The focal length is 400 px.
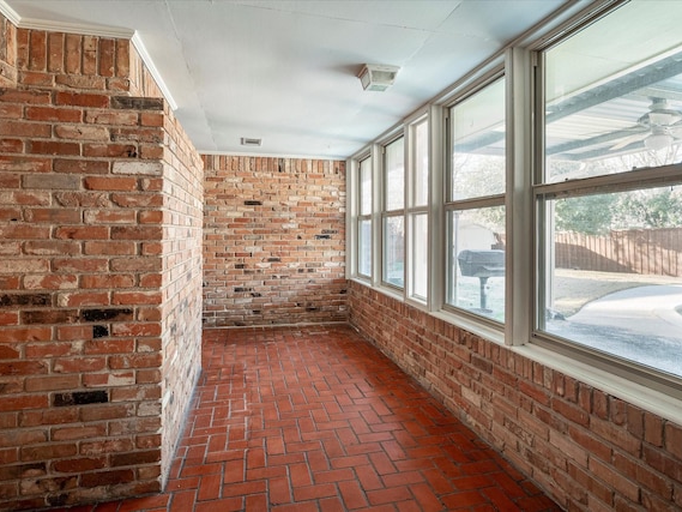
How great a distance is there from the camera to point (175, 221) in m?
2.41

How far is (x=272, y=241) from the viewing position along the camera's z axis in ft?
18.8

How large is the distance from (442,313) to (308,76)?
2.09 metres

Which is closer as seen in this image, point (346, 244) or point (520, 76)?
point (520, 76)

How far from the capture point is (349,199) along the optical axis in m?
5.86

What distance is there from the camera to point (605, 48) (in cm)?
194

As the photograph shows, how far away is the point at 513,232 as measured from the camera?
2370 mm

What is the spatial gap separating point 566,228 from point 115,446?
259cm

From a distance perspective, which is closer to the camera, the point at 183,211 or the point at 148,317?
the point at 148,317

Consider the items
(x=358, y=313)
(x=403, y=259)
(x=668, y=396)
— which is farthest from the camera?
(x=358, y=313)

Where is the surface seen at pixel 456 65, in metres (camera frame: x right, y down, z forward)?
(0.76, -1.26, 2.67)

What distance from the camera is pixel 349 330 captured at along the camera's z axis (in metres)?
5.50

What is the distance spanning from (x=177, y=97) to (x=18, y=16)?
1.30 m

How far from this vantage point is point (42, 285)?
195cm

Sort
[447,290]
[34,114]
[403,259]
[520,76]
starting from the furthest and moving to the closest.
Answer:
[403,259]
[447,290]
[520,76]
[34,114]

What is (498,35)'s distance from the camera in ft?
7.45

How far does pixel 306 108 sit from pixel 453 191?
4.91 feet

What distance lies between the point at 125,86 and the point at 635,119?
8.14ft

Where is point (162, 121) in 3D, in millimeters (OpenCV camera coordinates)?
(-908, -682, 2039)

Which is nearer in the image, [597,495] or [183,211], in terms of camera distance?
[597,495]

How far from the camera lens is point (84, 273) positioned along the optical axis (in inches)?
78.1

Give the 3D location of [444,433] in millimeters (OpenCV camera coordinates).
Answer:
(684, 1178, 2673)

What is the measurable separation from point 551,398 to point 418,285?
2.01 metres
